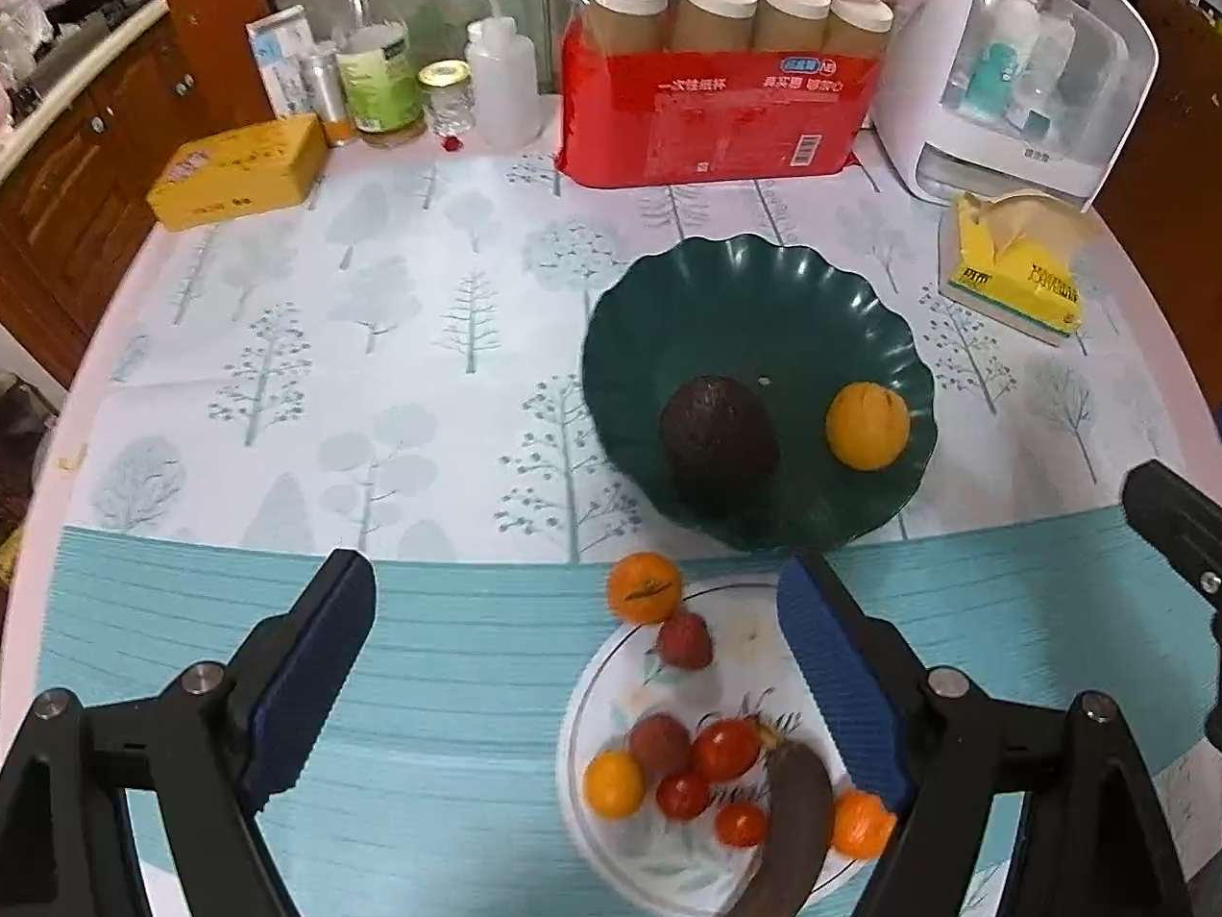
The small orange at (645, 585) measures 1.5 inches across.
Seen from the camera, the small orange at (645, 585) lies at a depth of 11.3 inches.
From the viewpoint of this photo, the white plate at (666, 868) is 9.2 inches away.
